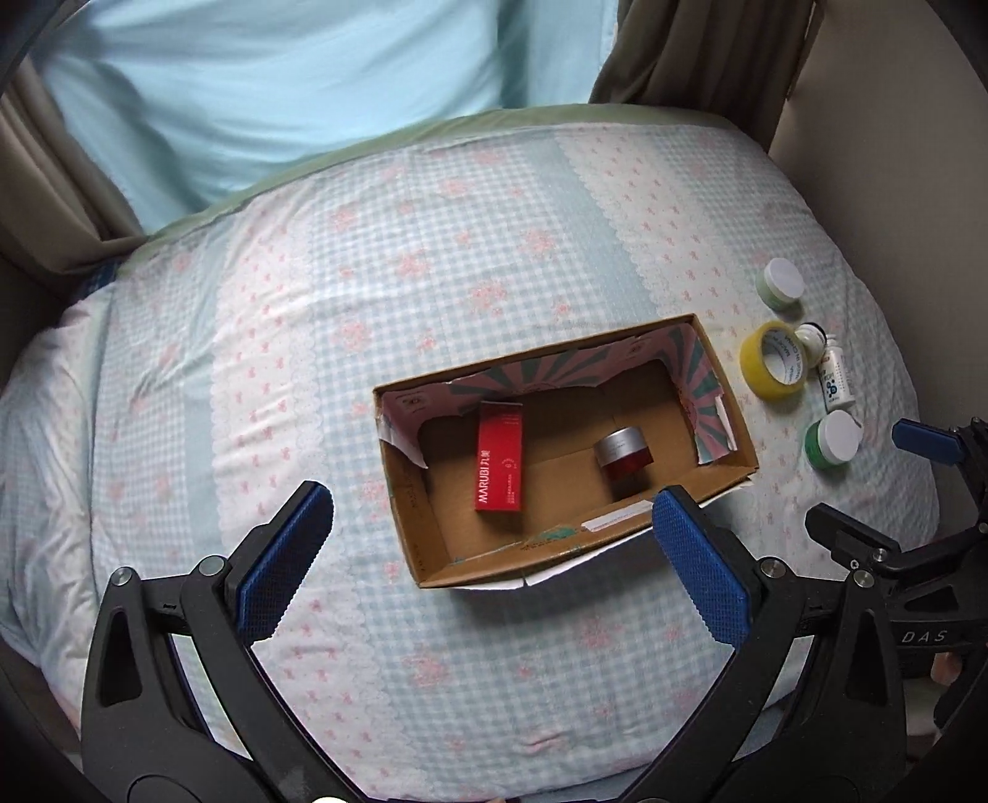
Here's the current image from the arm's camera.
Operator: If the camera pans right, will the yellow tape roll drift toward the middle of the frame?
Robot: yes
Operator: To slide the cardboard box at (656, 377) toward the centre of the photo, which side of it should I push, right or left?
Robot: right
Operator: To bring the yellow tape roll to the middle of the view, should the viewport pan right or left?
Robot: right
